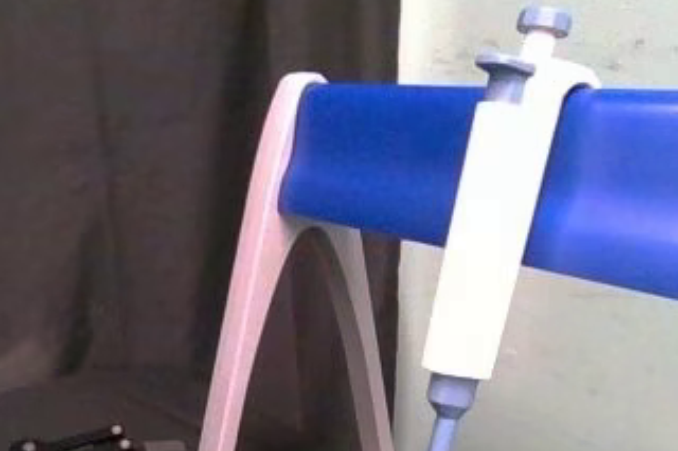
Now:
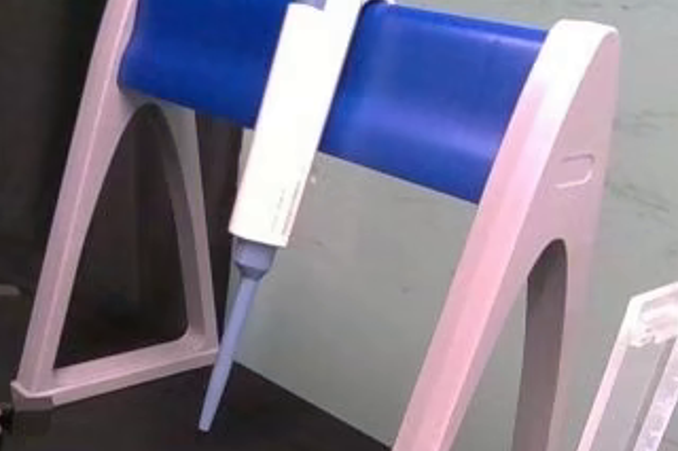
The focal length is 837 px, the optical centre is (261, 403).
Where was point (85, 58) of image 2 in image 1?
[237, 185]
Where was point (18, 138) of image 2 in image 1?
[173, 270]
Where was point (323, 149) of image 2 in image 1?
[527, 262]
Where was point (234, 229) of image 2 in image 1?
[427, 363]
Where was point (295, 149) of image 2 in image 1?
[496, 266]
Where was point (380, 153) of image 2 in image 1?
[602, 262]
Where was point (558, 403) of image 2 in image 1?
out of view
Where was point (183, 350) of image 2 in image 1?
out of view
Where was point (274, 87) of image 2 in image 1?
[467, 199]
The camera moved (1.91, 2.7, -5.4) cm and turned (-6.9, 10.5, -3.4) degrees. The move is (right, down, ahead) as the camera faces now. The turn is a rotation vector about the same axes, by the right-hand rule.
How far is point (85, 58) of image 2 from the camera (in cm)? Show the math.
In image 1: (237, 185)
Lens distortion: small
With the camera's turn undone = (237, 185) rotated by (6.9, -10.5, 3.4) degrees = (94, 61)
Parallax in x = 94 - 85 = 9 px, too small to triangulate
Depth ≈ 82.5 cm
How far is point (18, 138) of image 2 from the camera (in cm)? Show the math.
In image 1: (173, 270)
Lens distortion: small
With the camera's turn undone = (173, 270) rotated by (6.9, -10.5, 3.4) degrees = (20, 147)
Parallax in y = 147 - 138 = 9 px, too small to triangulate
Depth ≈ 82.9 cm
